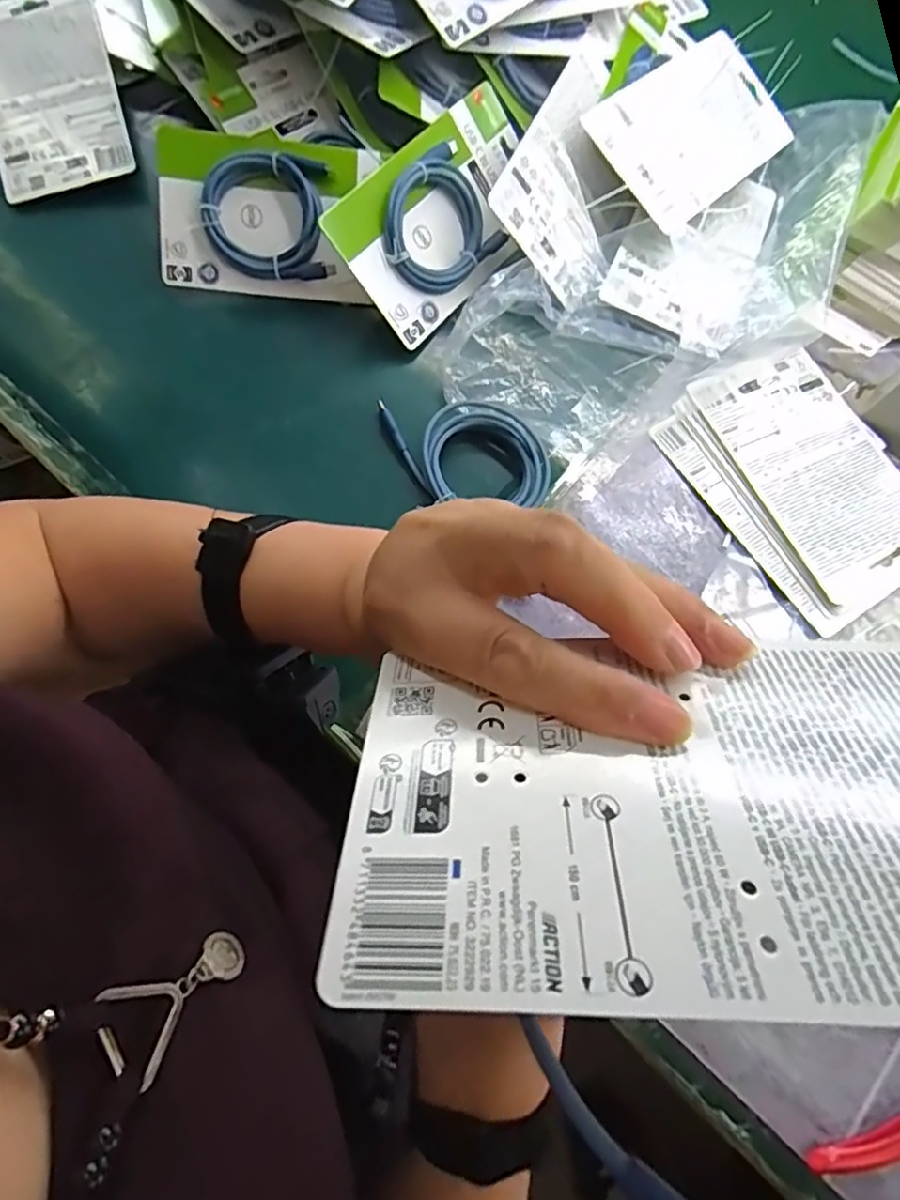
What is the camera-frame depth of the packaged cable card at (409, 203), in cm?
44.5
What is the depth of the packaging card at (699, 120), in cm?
46.5
